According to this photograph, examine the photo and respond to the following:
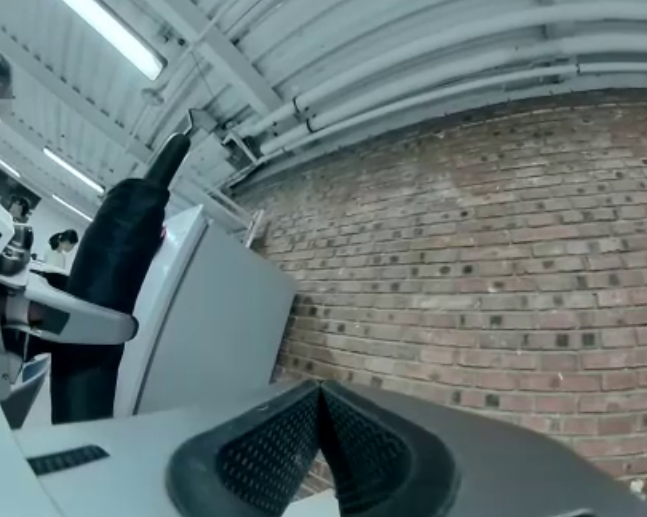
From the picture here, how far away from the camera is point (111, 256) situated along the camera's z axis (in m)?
0.165

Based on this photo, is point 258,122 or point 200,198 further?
point 258,122

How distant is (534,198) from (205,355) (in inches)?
50.40

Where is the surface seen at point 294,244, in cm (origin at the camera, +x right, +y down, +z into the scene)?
(-16.4, -7.7, 136.1)

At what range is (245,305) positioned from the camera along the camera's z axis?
855 mm

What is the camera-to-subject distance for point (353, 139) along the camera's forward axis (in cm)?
155.3

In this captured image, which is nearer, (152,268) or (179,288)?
(179,288)

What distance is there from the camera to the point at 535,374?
0.496 m

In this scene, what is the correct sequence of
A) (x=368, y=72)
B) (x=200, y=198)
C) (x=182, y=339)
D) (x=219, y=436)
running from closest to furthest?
(x=219, y=436) < (x=182, y=339) < (x=368, y=72) < (x=200, y=198)

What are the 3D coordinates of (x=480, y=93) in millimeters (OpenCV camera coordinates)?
(845, -903, 1025)

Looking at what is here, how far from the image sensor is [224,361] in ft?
2.508

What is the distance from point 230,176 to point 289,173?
2.227 ft

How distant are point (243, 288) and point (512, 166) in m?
1.177

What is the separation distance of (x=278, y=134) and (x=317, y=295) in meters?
1.287

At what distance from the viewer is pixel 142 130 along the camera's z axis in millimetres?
2241

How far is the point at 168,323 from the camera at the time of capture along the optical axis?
622mm

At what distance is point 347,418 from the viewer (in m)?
0.084

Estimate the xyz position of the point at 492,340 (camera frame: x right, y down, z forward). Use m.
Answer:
(0.505, 0.244, 0.610)

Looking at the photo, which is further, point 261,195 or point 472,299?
point 261,195

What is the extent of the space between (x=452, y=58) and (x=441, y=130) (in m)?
0.400

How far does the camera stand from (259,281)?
915 mm

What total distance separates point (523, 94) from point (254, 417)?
5.413ft

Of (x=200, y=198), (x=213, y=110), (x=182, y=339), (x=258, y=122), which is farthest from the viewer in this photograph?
(x=213, y=110)
